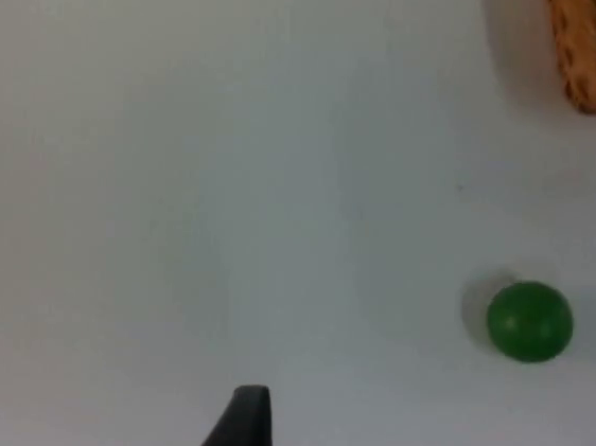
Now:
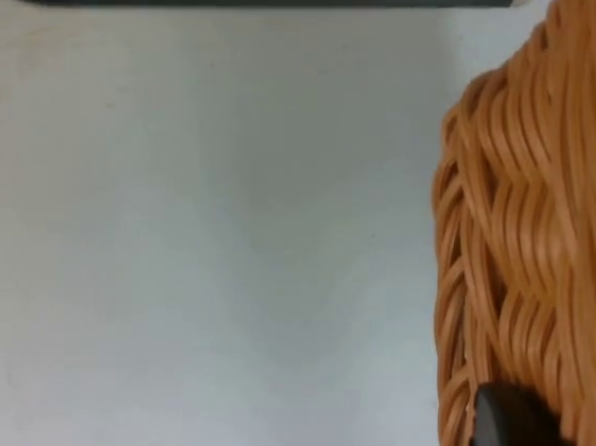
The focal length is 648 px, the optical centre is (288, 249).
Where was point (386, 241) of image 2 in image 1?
out of view
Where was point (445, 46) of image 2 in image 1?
out of view
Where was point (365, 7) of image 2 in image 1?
out of view
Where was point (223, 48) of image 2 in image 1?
out of view
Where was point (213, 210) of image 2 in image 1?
out of view
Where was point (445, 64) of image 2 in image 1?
out of view
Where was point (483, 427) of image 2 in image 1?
on the gripper
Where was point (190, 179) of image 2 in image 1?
out of view
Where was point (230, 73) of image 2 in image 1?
out of view
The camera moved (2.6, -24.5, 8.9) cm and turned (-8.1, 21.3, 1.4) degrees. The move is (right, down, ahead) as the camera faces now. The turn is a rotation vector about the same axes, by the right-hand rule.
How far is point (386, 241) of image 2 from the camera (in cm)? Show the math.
Match in image 1: out of view, so can't triangulate
Depth ≈ 39.8 cm
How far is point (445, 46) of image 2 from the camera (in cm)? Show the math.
Match in image 1: out of view, so can't triangulate
Depth ≈ 44.4 cm
